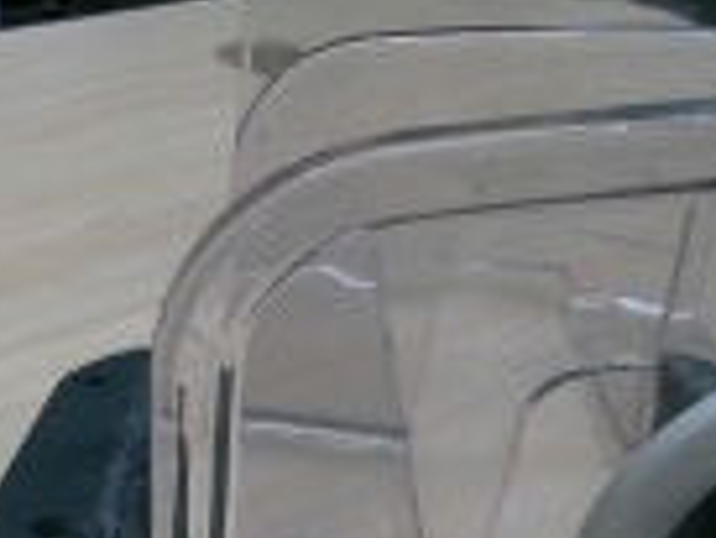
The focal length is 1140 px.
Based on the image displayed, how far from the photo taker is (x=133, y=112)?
44.7 cm

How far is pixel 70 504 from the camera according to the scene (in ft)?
0.248

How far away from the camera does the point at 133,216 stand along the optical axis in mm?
369

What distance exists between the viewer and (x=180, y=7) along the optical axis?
0.572m

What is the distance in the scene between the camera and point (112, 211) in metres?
0.370

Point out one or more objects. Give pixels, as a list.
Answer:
- curved clear wall (305,519)

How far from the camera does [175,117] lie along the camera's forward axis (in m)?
0.448
